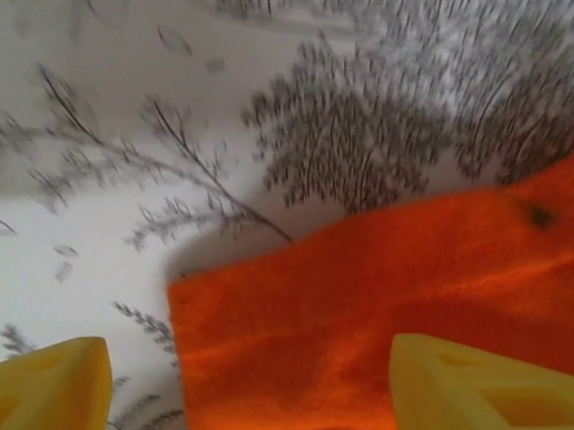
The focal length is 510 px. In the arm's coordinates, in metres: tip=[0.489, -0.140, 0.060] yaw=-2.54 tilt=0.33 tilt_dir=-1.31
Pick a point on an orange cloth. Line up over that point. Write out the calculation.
Orange cloth: pixel (530, 270)
Going straight down, the gripper lands at: (234, 293)
Offset right in the image ≈ 0.067 m
Offset up in the image ≈ 0.007 m
Image right, in the arm's axes = (cos(yaw), sin(yaw)) = (cos(-2.54), sin(-2.54)) = (-0.824, -0.566)
Image up, in the arm's axes = (-sin(yaw), cos(yaw)) = (0.566, -0.824)
Move = offset right × image right + offset up × image up = 0.067 × (-0.824, -0.566) + 0.007 × (0.566, -0.824) = (-0.051, -0.044) m
Goal = tip + move = (0.489, -0.140) + (-0.051, -0.044) = (0.438, -0.184) m
Distance to move = √((-0.051)² + (-0.044)²) = 0.067 m
Lined up already (within 0.02 m)? 0.067 ≥ 0.02, so no
